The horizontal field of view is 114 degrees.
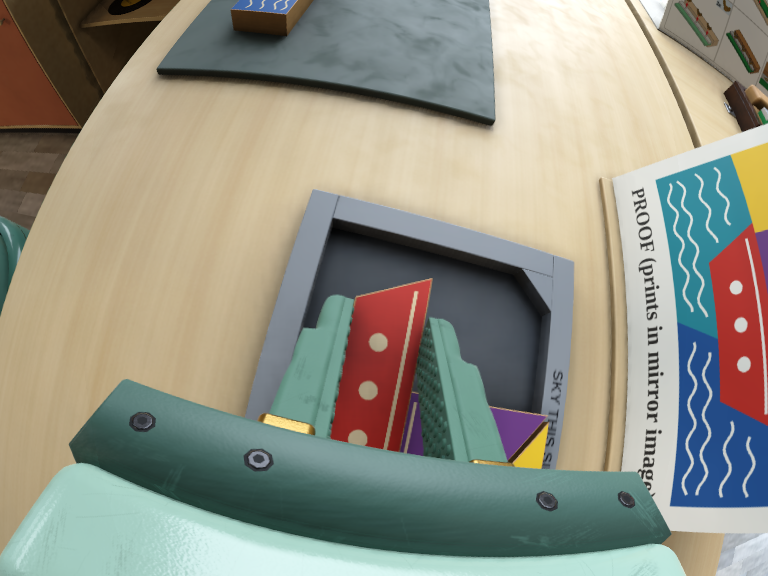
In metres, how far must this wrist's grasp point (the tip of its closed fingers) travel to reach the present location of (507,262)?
0.10

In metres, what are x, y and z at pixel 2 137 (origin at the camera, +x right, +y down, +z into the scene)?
(-1.756, -0.693, 1.056)

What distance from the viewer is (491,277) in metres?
0.23

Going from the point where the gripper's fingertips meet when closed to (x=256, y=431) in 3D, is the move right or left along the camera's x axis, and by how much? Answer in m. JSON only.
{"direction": "left", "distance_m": 0.022}

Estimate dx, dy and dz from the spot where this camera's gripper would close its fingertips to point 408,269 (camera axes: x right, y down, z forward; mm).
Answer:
(13, -27, 68)

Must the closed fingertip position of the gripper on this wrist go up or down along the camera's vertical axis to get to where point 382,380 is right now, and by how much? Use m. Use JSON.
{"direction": "down", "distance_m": 0.019}

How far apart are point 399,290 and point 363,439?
6.0cm

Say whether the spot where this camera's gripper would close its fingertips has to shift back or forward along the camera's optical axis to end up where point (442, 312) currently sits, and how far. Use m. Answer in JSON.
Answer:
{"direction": "forward", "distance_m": 0.063}

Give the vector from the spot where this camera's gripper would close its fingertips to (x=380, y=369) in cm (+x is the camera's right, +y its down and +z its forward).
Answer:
(-0.2, 1.5, -0.7)

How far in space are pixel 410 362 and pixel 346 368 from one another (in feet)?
0.08

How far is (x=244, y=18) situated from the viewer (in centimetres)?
25.3

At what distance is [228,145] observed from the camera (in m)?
0.24

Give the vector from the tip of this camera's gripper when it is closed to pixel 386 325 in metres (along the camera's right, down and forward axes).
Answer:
(0.000, -0.002, -0.002)

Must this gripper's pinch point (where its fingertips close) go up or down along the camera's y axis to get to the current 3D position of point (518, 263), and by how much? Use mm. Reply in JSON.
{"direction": "up", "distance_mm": 31}

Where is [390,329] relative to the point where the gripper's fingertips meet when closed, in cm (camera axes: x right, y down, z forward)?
(0.2, 0.0, -0.2)

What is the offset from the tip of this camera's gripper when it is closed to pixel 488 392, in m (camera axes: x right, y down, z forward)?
(0.057, 0.042, 0.053)

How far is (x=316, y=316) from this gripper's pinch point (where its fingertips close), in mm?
64

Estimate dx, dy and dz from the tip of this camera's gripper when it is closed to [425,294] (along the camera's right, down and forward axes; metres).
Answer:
(0.016, -0.014, 0.005)

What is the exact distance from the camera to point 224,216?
22.1cm

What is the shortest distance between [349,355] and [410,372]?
0.080ft
